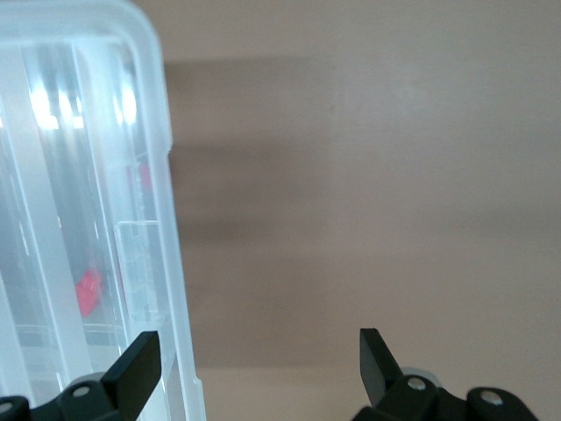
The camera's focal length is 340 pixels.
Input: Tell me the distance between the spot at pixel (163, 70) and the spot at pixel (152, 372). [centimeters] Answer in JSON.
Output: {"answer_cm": 35.2}
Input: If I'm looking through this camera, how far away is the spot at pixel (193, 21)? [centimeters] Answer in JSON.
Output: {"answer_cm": 37.9}
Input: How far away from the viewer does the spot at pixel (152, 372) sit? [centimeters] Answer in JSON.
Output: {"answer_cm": 14.0}
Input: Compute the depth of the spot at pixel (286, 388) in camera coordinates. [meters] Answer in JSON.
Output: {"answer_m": 0.497}
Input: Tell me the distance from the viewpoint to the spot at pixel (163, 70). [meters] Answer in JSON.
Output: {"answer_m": 0.392}
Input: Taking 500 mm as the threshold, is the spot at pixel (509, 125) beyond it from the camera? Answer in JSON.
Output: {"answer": false}
